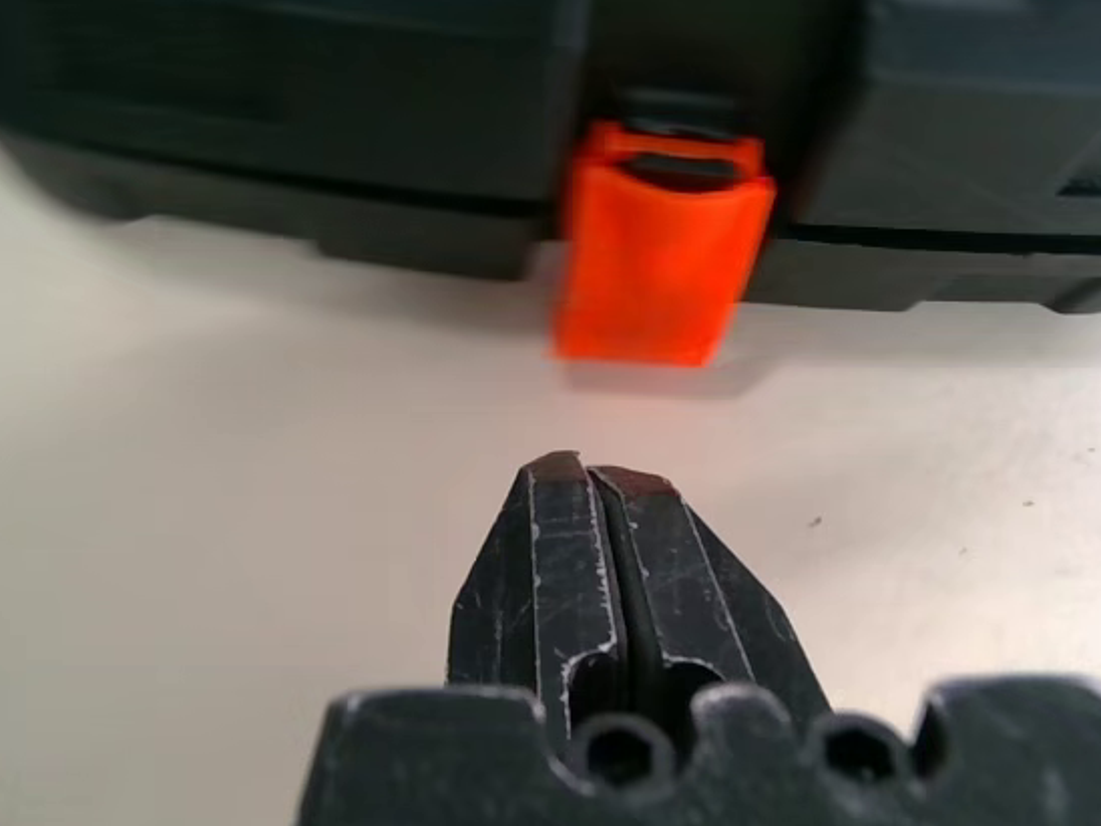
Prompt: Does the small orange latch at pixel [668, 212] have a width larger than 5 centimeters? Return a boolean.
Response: false

